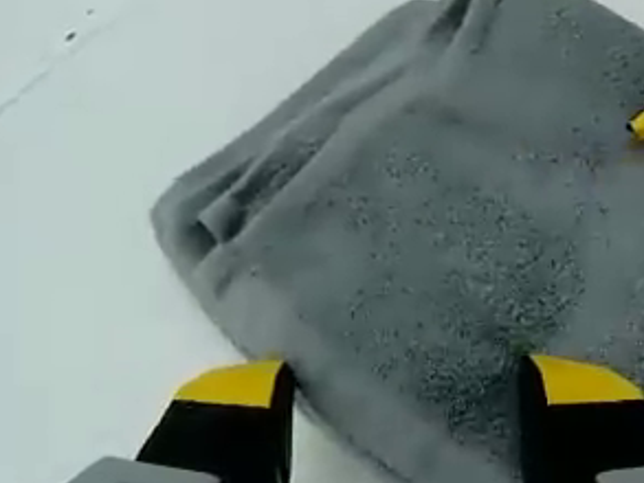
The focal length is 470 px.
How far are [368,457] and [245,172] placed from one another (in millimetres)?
93

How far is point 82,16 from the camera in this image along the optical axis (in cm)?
32.1

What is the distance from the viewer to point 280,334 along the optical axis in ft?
0.401

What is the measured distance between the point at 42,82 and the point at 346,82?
0.249m

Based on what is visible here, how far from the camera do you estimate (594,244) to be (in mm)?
119

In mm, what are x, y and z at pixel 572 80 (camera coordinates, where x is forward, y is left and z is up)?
(140, -88, 56)

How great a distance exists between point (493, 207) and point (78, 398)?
0.169m

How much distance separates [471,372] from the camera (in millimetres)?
109

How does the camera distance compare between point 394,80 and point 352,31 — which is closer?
point 394,80

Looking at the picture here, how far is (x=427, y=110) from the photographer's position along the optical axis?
5.67 inches

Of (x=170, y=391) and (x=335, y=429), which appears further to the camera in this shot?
(x=170, y=391)

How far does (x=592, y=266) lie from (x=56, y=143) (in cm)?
27.1

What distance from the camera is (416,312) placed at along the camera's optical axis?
117 millimetres

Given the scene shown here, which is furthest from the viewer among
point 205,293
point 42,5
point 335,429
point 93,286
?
point 42,5

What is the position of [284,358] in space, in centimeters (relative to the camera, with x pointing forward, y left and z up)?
(12.1, 1.1, -3.1)

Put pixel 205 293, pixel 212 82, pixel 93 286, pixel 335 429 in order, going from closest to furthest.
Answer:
pixel 335 429 → pixel 205 293 → pixel 93 286 → pixel 212 82

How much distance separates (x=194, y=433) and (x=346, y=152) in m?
0.093

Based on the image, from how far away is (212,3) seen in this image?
28.5 cm

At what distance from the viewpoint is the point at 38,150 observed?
0.240 metres

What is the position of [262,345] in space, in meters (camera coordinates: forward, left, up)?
(0.125, 0.017, -0.029)

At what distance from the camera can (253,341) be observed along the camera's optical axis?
0.417ft

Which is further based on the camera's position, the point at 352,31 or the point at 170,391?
the point at 352,31

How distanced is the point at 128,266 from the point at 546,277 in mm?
159
